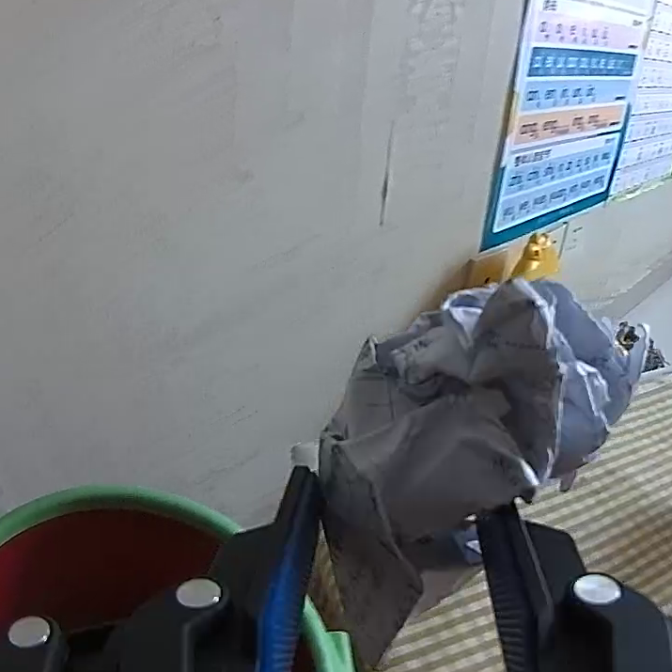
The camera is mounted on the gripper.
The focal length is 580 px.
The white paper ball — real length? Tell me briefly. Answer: Roughly 0.073 metres at its longest.
